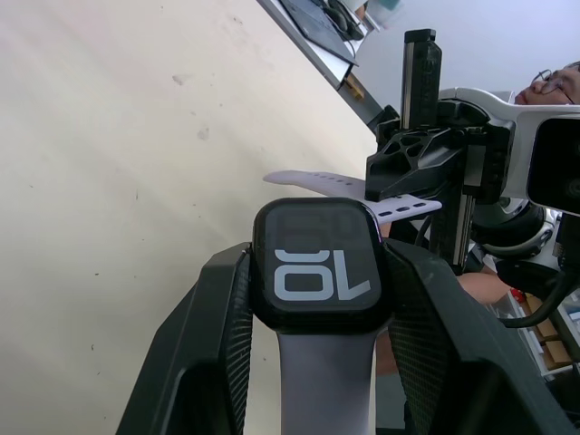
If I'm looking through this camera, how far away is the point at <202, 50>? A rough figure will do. Approx. 13 in.
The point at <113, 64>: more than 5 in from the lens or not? Yes.
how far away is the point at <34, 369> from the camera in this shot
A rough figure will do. Approx. 5 in.
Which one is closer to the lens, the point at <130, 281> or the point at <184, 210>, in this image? The point at <130, 281>.
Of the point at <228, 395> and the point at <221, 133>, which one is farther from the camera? The point at <221, 133>.
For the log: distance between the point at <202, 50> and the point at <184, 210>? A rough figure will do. Approx. 7 in.
